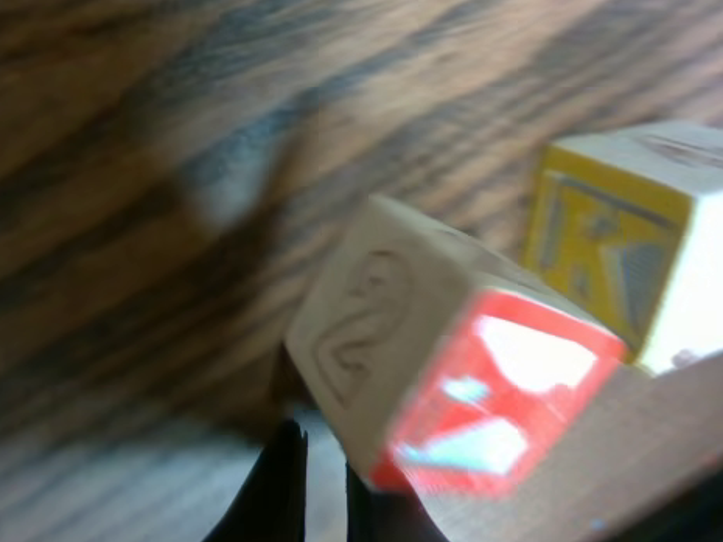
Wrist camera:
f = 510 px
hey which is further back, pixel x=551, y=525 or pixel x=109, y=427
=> Pixel x=551, y=525
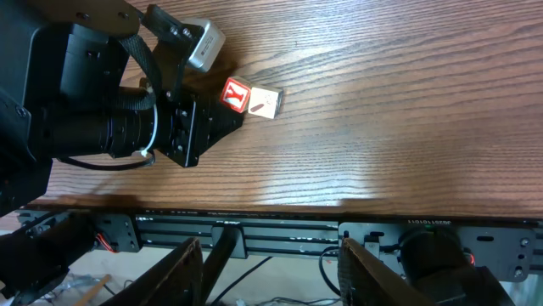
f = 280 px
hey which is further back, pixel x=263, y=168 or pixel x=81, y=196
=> Pixel x=81, y=196
